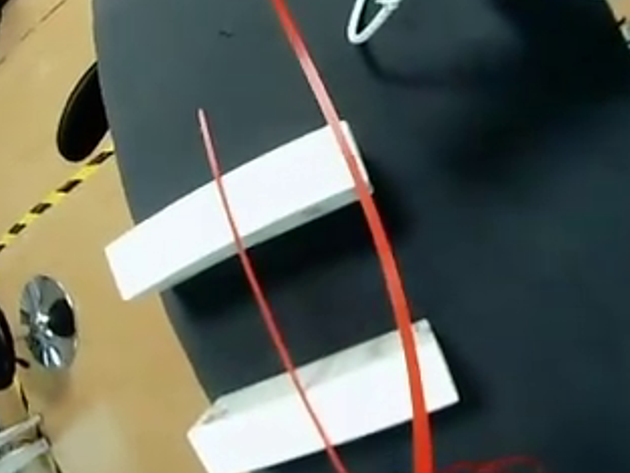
proximity winner point (180, 445) vs point (365, 121): Point (365, 121).
proximity winner point (522, 153) vs point (188, 341): Point (522, 153).
point (594, 196) depth from viewpoint: 432 mm.
distance between point (502, 198) and point (365, 121): 181 mm.
point (502, 198) distance from lens: 454 mm.
Euclidean point (180, 445)–point (522, 153): 1466 mm.
line length point (188, 341) to point (594, 196): 537 mm.
depth to point (411, 272): 472 mm.
